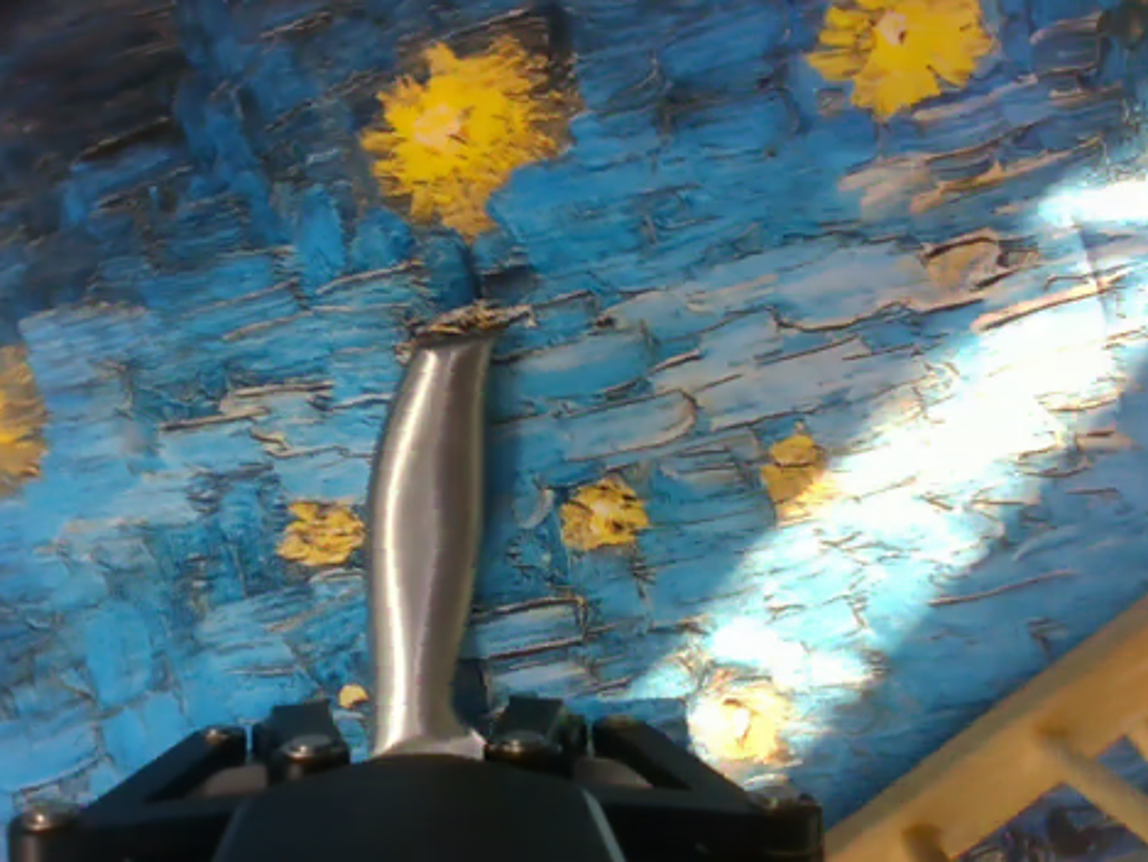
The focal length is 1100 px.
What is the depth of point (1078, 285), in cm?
30.3
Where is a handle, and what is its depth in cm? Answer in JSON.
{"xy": [429, 520], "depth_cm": 29.8}
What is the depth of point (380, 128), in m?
0.307
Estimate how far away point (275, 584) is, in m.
0.318
